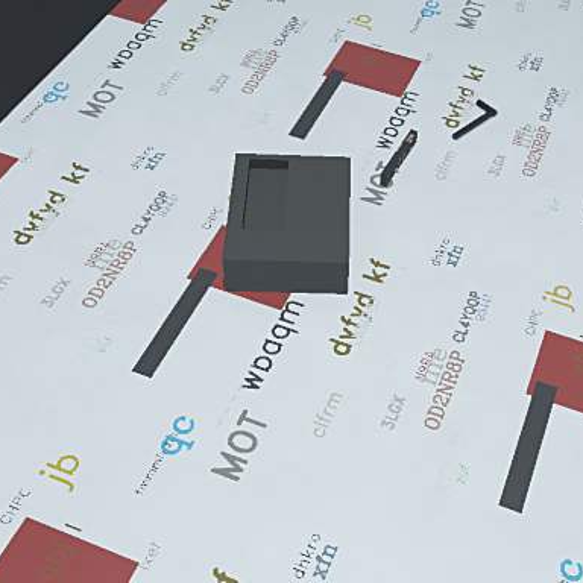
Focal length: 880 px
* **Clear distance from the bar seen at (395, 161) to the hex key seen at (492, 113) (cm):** 4.0
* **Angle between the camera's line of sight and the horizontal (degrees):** 52
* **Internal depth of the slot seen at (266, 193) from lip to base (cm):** 1.3
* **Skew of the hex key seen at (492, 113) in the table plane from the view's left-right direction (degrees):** 40
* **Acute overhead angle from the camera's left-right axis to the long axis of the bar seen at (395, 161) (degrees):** 61
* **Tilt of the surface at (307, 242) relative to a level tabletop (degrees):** 0
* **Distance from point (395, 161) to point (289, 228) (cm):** 16.8
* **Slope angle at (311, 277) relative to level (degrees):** 90
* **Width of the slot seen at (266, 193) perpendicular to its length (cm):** 3.9
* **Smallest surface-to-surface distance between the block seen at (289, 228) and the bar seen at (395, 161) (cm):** 3.3
